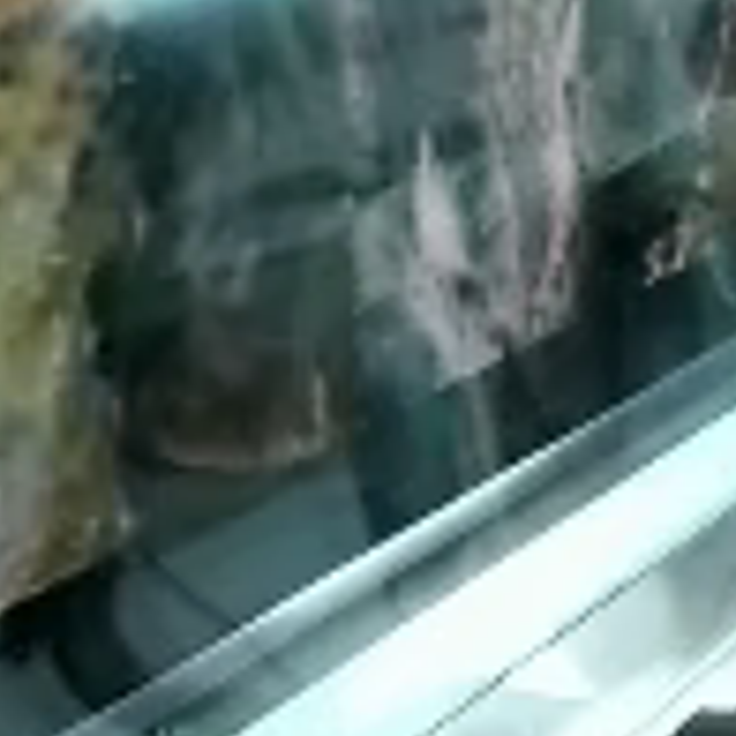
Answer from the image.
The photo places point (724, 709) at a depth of 75.5 centimeters.
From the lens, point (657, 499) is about 78.3 centimeters away.
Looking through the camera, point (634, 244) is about 80.2 centimeters away.
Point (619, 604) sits 75.4 centimeters from the camera.
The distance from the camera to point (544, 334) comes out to 74.3 centimeters.
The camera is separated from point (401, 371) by 66.7 centimeters.
